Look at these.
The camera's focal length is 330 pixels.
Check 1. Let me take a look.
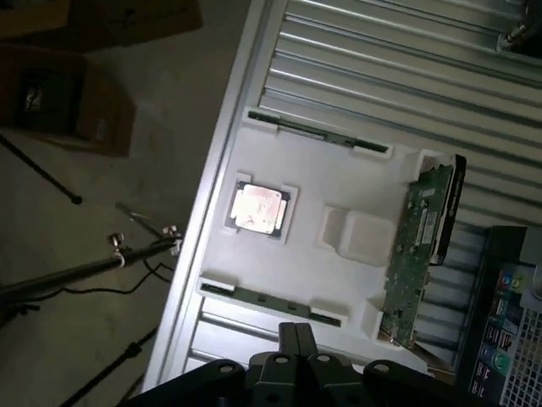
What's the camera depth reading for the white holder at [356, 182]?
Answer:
About 329 millimetres.
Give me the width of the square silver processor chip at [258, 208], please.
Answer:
About 52 millimetres.
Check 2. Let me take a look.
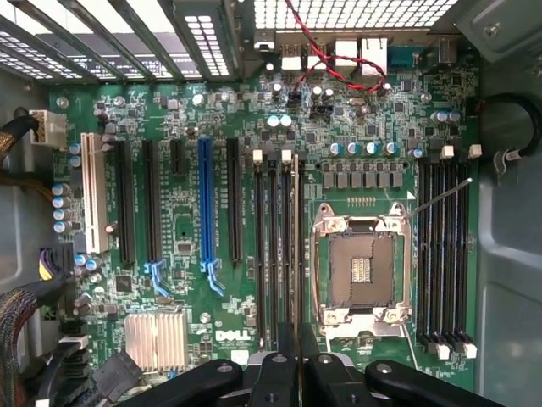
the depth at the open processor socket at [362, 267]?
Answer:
About 259 millimetres.
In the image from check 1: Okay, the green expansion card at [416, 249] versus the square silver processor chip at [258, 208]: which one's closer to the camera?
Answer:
The green expansion card.
